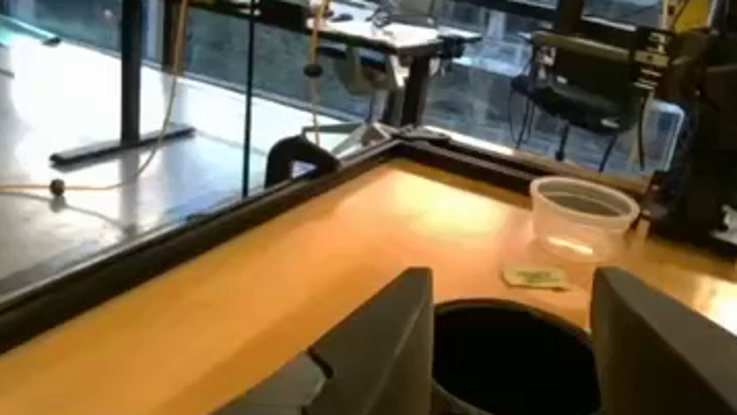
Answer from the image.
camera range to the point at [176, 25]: 3.45m
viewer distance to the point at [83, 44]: 4.16m
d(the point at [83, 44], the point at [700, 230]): 4.16m
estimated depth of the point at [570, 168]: 0.86m
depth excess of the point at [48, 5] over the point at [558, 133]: 1.10m
